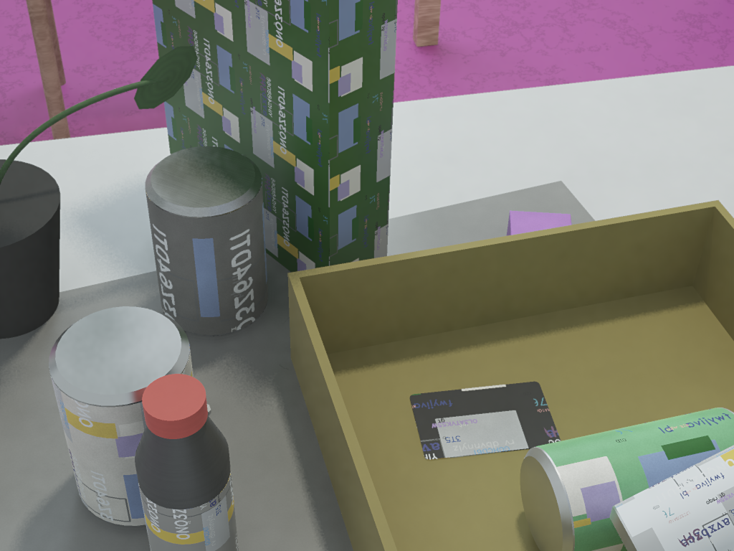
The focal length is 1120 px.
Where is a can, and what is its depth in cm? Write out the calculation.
Location: (208, 239)
Edge pixels: (201, 146), (211, 335)
Span in pixels = √((211 - 201)² + (335 - 146)²) = 189 px
Actual span ≈ 12.6 cm
Depth = focal length · actual span / span in pixels = 1120 · 12.6 / 189 = 74.7 cm
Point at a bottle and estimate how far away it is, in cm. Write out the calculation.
Location: (184, 471)
Edge pixels: (136, 469), (229, 460)
Span in pixels = √((229 - 136)² + (469 - 460)²) = 93 px
Actual span ≈ 4.6 cm
Depth = focal length · actual span / span in pixels = 1120 · 4.6 / 93 = 55.4 cm
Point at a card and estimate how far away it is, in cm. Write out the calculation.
Location: (483, 420)
Edge pixels: (417, 427), (550, 412)
Span in pixels = √((550 - 417)² + (427 - 412)²) = 134 px
Actual span ≈ 8.5 cm
Depth = focal length · actual span / span in pixels = 1120 · 8.5 / 134 = 71.0 cm
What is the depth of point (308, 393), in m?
0.70
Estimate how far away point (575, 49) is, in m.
2.37
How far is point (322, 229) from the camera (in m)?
0.75
